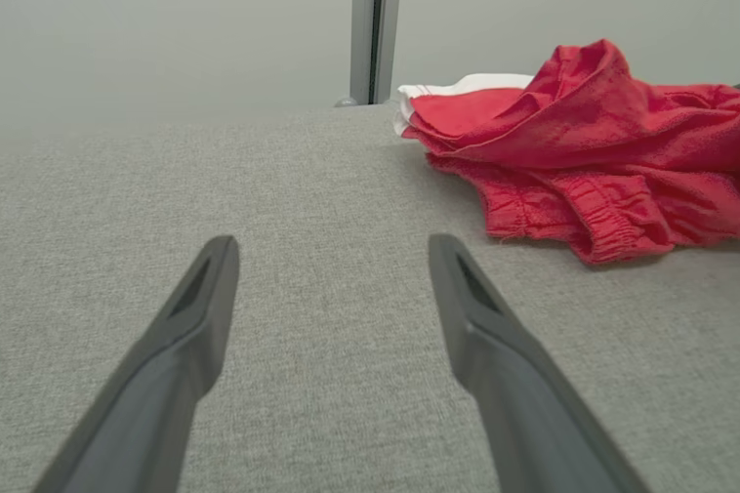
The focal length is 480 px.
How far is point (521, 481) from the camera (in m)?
0.062
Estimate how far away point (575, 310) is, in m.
0.207
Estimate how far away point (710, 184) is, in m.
0.224
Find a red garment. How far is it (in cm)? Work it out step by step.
Pixel: (615, 165)
Opposite edges: (590, 45), (617, 260)
Span in pixels = sqrt((617 - 590)**2 + (260 - 45)**2) = 217 px
Physical span ~ 10.1 cm
Distance from the camera = focal length * physical span / span in pixels = 480 * 10.1 / 217 = 22.3 cm
